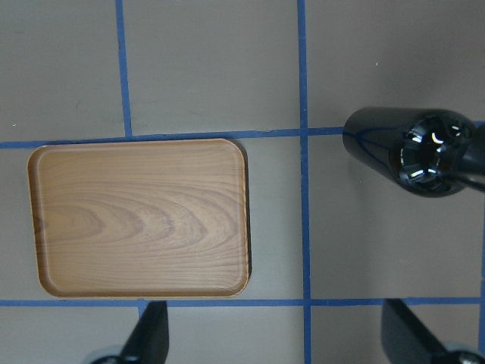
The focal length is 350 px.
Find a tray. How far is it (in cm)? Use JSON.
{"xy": [142, 219], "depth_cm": 50.3}
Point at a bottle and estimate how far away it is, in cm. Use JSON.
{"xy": [428, 149], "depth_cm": 26.8}
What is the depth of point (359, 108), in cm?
46.7
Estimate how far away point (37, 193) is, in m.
0.507
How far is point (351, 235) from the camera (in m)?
0.487
